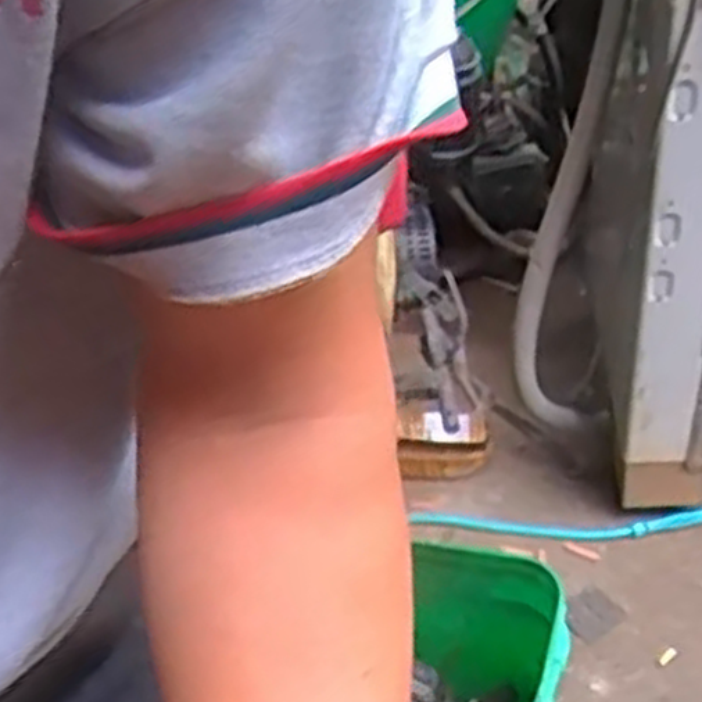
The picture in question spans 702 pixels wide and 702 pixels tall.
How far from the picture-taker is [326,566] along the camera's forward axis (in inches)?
12.97

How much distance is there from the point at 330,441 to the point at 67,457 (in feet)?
0.370

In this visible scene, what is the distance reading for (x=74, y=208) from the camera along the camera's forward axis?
11.83 inches

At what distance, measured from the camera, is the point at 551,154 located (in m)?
2.106

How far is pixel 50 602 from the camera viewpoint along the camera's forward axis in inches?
15.59

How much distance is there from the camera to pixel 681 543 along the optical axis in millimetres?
1576

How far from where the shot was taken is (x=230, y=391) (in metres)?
0.333

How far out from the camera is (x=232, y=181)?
0.910ft

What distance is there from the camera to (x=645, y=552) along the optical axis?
1.570 m

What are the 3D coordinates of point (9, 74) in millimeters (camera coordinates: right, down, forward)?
(-70, -56, 250)

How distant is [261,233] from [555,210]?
1.255m

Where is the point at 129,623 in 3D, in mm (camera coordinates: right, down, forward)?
(-97, 121, 476)

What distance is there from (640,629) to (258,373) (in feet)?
4.180

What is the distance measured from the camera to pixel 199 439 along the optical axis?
0.337m

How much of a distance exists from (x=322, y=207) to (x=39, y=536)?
183mm

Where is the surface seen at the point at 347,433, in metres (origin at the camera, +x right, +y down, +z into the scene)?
(-0.001, 0.027, 0.341)
